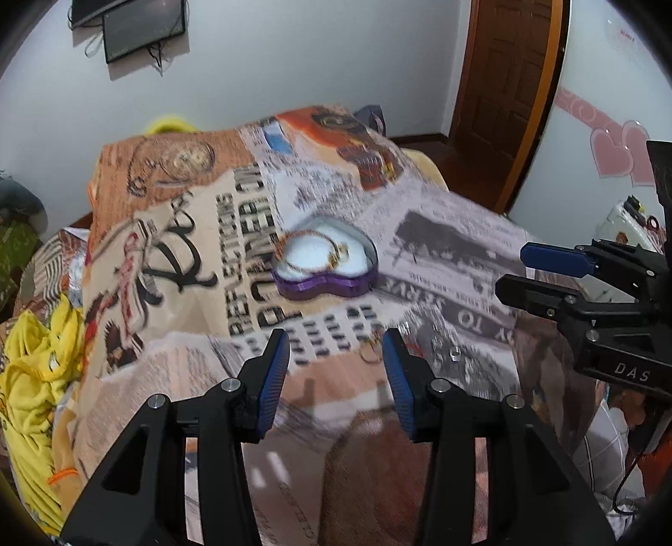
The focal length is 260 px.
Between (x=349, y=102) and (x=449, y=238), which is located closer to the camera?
(x=449, y=238)

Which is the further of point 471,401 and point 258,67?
point 258,67

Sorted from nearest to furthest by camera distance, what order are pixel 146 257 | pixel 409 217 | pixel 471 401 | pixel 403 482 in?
pixel 471 401 → pixel 403 482 → pixel 146 257 → pixel 409 217

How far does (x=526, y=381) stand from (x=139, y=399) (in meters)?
0.314

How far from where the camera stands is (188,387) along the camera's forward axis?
0.154 meters

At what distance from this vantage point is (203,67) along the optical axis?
83.5cm

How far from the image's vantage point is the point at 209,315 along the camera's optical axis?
22.4 centimetres

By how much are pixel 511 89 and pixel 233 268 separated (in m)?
2.020

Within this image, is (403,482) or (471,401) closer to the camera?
(471,401)

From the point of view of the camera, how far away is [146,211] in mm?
378

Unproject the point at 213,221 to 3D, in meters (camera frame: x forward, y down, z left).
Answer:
(0.305, -0.066, 0.158)

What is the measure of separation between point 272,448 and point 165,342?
121 mm

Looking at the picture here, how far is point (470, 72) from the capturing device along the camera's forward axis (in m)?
1.345

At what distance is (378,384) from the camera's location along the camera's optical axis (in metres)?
0.189

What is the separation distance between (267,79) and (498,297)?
4.791ft

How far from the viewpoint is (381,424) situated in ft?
0.537

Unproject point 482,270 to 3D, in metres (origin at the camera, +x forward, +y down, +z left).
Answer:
(0.254, -0.002, -0.161)

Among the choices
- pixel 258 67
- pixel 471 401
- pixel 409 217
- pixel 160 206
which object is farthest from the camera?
pixel 258 67

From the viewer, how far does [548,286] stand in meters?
0.107

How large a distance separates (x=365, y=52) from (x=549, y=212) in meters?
1.363

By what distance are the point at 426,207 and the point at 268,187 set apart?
22.4 centimetres

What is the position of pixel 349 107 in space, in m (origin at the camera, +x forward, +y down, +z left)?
(1.419, -1.059, -0.085)

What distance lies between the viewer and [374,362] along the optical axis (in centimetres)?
20.2
